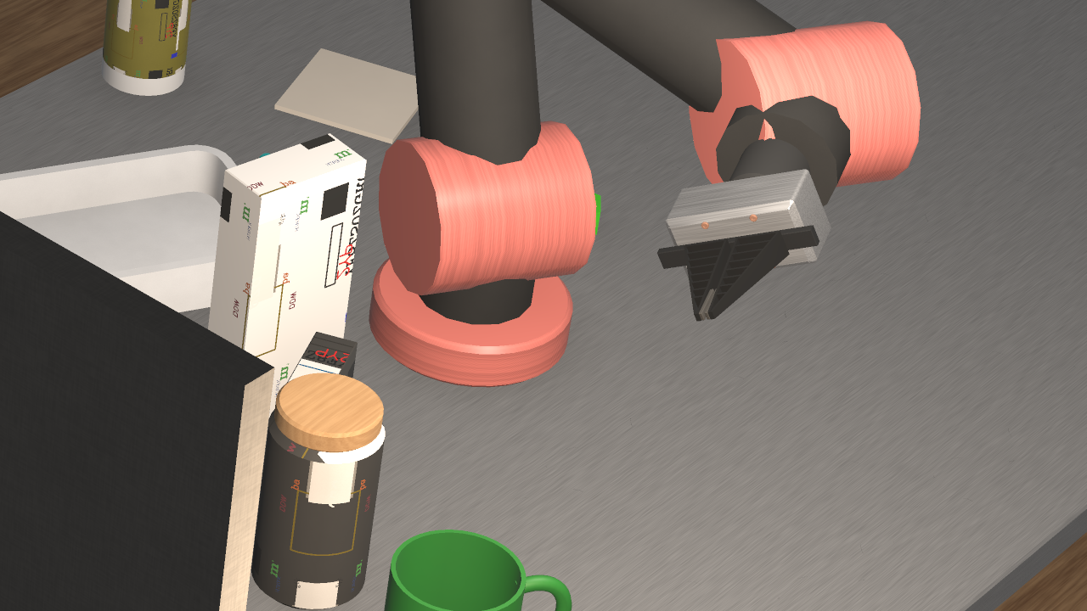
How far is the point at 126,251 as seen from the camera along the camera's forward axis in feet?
9.352

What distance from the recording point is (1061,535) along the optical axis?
2.737m

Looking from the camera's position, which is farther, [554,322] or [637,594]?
[554,322]

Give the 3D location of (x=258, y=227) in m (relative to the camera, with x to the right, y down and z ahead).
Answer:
(-0.186, -0.051, 2.602)

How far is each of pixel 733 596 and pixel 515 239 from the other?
11.69 inches

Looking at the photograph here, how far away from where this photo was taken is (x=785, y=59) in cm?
262.0

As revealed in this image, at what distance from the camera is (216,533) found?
5.810ft

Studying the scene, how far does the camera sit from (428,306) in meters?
2.786

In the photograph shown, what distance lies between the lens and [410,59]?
312.8cm

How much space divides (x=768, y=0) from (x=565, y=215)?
602 millimetres

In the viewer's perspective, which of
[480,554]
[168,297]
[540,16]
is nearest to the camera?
[480,554]

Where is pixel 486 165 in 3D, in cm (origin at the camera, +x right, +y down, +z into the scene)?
(-3.9, -9.6, 272.4)

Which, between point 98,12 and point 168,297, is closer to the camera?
point 168,297

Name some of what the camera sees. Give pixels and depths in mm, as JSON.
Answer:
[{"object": "jar", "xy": [318, 491], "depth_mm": 2488}]

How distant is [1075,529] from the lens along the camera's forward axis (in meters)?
2.757

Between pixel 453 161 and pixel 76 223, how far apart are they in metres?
0.317

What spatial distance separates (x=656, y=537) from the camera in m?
2.662

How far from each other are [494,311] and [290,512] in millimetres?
324
